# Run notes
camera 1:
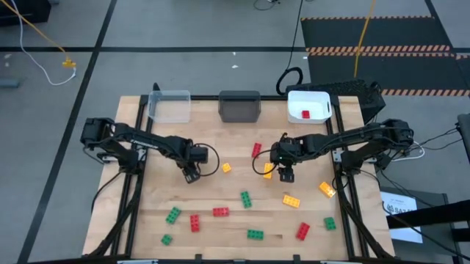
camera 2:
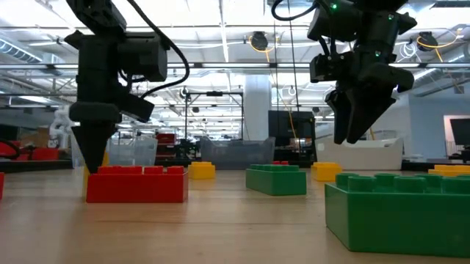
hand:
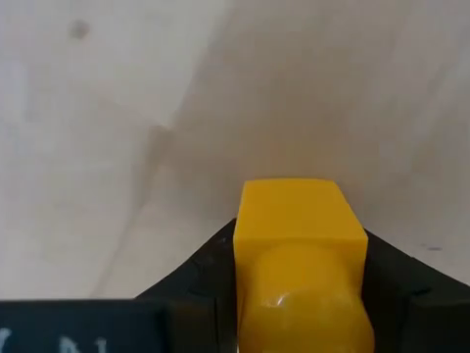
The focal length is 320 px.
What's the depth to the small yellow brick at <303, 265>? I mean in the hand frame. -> 2.6 inches or so.
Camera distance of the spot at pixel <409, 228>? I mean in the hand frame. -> 4.2 inches from the camera.
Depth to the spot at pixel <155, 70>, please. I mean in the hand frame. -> I'd say 4.0 inches.
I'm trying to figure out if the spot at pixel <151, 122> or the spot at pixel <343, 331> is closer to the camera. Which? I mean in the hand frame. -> The spot at pixel <343, 331> is closer.
